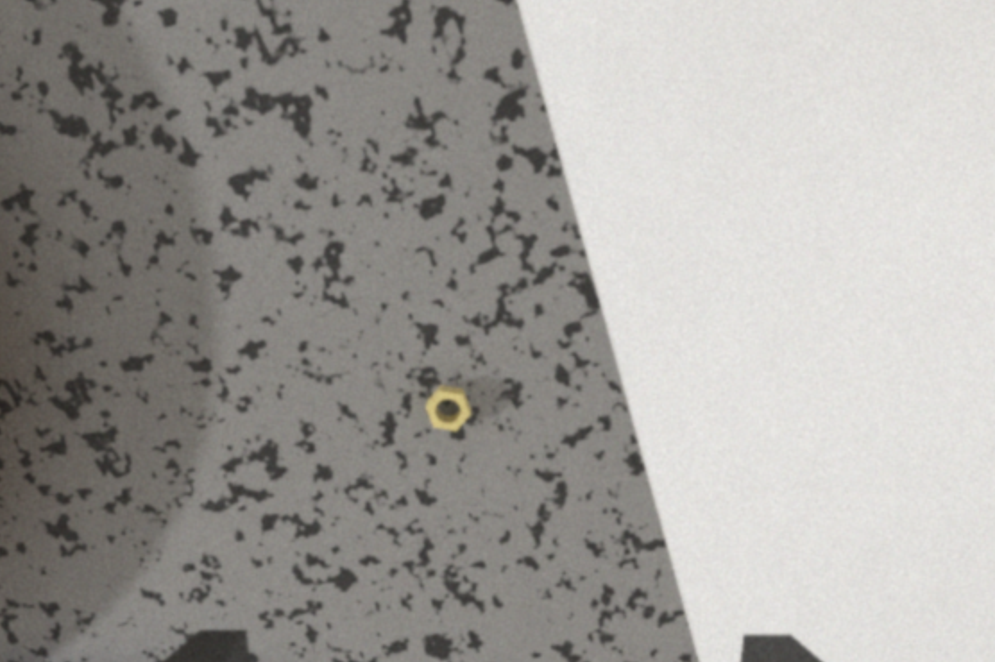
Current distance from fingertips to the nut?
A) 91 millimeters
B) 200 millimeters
A
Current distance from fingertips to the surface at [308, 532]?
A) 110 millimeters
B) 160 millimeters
A
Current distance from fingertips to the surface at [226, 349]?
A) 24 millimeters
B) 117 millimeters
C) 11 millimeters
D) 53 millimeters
B
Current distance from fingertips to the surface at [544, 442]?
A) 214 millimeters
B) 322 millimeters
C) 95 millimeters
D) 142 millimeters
C
